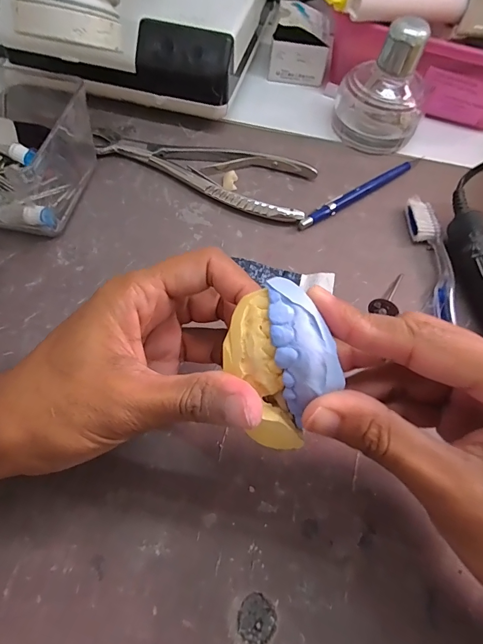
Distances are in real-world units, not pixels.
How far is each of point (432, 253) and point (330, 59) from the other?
0.224m

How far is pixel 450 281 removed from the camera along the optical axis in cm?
25.6

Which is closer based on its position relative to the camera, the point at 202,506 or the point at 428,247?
the point at 202,506

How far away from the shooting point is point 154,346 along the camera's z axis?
18.2 centimetres

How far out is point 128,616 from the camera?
161mm

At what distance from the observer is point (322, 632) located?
16.5 centimetres

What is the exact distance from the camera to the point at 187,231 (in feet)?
0.879

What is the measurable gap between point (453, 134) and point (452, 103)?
0.031 m

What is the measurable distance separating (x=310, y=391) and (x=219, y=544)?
0.321ft

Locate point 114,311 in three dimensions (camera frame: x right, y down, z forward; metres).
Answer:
(-0.053, -0.004, 0.153)

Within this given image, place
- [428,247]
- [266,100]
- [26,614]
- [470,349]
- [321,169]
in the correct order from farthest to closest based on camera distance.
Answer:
[266,100] > [321,169] > [428,247] > [26,614] > [470,349]

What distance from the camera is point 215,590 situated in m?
0.168

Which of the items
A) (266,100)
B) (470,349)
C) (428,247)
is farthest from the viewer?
(266,100)

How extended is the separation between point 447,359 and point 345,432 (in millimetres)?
42

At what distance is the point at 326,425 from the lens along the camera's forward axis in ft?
0.441

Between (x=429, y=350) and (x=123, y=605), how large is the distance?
170 mm

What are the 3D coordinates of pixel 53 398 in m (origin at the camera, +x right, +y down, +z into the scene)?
(-0.070, 0.028, 0.136)

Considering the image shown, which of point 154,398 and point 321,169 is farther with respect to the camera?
point 321,169

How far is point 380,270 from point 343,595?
19.5 cm

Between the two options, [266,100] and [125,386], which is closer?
[125,386]

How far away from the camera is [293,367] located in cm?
13.6

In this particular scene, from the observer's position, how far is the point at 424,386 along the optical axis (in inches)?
6.44

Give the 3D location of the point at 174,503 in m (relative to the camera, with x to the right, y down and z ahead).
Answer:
(-0.034, 0.092, 0.185)
